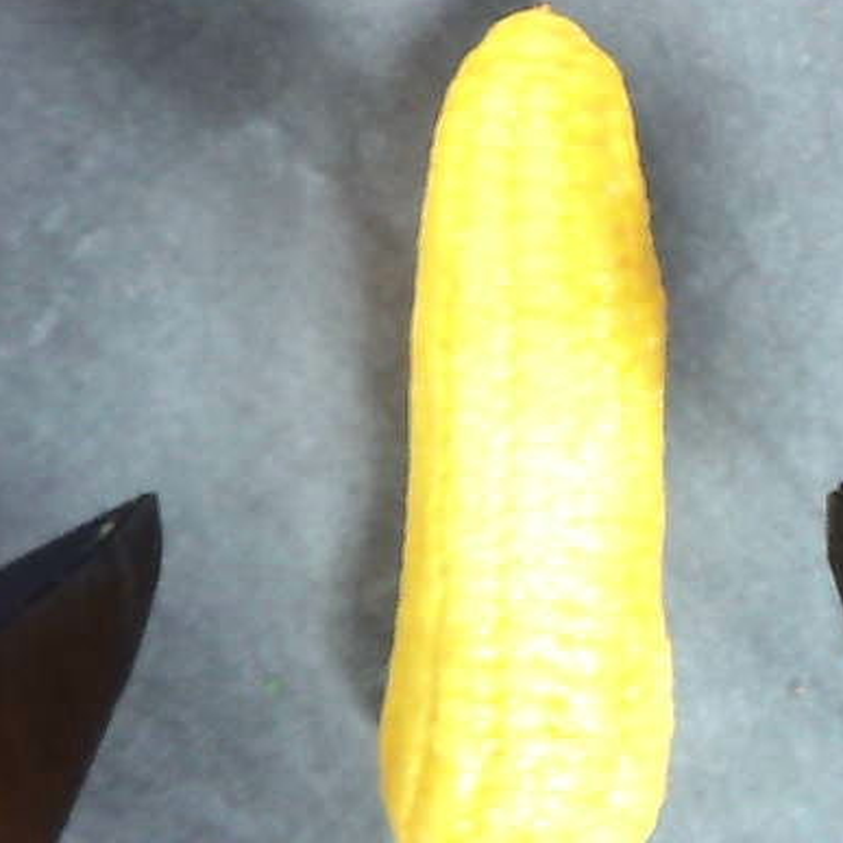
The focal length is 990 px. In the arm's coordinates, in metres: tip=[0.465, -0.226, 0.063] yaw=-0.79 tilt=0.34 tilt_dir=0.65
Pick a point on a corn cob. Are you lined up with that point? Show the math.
Corn cob: at (536, 454)
Where the gripper would land: (492, 499)
Gap right in the image ≈ 0.006 m
Gap up in the image ≈ 0.006 m
Image right, in the arm's axes = (cos(yaw), sin(yaw)) = (cos(-0.79), sin(-0.79)) = (0.704, -0.710)
Image up, in the arm's axes = (-sin(yaw), cos(yaw)) = (0.710, 0.704)
Move = gap right × image right + gap up × image up = 0.006 × (0.704, -0.710) + 0.006 × (0.710, 0.704) = (0.008, 0.000) m
New position = tip + move = (0.465, -0.226) + (0.008, 0.000) = (0.473, -0.226) m
Distance to move = √(0.008² + 0.000²) = 0.008 m
Lined up (within 0.02 m)? 0.008 < 0.02, so yes
